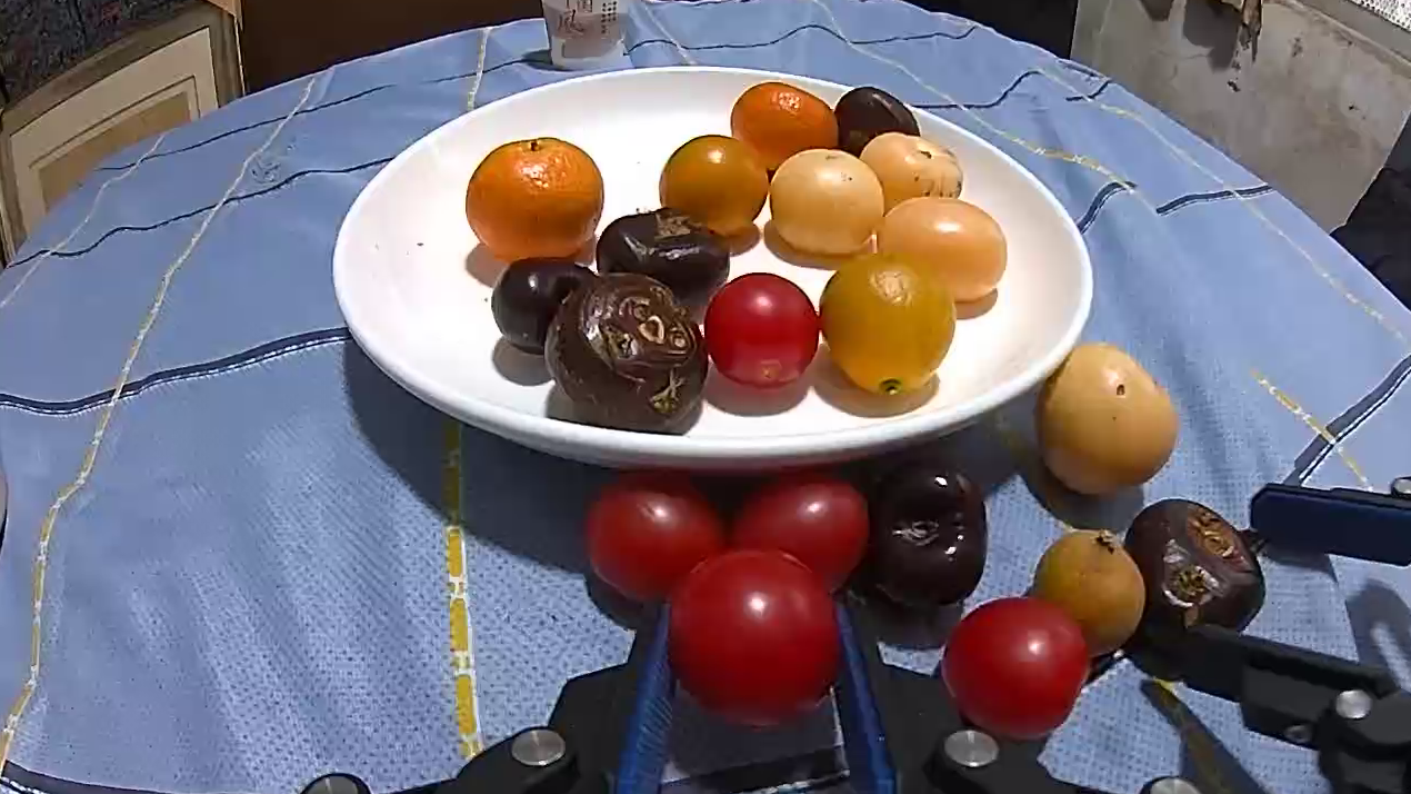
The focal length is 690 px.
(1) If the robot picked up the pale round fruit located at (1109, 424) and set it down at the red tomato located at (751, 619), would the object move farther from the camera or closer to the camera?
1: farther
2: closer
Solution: 2
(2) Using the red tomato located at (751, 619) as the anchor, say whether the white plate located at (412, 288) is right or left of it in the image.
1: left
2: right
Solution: 1
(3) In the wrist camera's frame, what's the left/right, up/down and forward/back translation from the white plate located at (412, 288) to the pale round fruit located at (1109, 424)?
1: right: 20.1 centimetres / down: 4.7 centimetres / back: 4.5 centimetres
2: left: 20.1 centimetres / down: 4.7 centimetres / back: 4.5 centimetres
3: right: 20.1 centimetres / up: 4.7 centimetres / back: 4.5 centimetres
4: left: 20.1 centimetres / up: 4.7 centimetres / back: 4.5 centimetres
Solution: 1
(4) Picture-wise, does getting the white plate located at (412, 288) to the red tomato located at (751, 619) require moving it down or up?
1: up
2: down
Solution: 2
